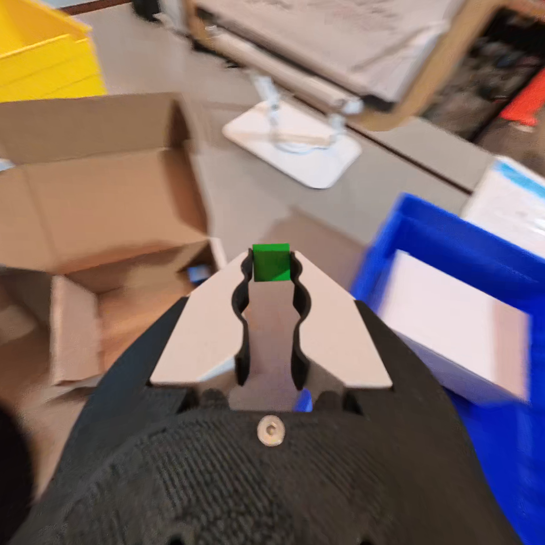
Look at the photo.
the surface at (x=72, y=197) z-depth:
8.6 in.
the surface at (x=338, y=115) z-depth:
11.1 in.
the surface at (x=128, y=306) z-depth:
10.5 in.
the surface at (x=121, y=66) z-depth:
18.7 in.
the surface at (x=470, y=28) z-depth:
8.1 in.
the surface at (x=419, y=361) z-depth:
2.7 in.
